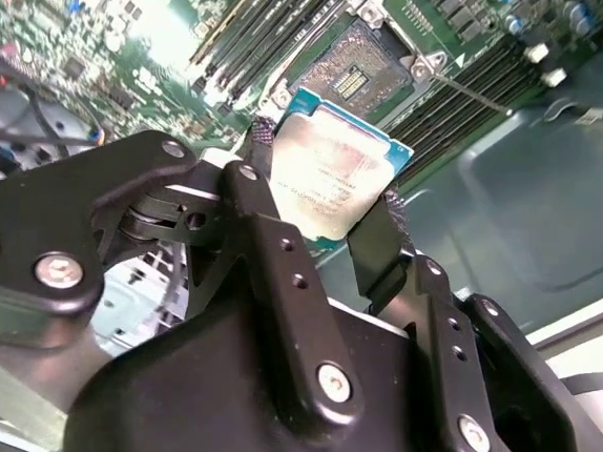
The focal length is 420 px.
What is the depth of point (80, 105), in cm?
27.4
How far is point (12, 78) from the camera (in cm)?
26.0
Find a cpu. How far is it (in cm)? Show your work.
Location: (336, 172)
Edges: (273, 142), (373, 202)
Size in the image = sqrt((373 - 273)**2 + (202 - 142)**2) = 117 px
Actual size ~ 4.2 cm
Depth = focal length * actual size / size in the image = 420 * 4.2 / 117 = 15.1 cm
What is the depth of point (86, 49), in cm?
25.3
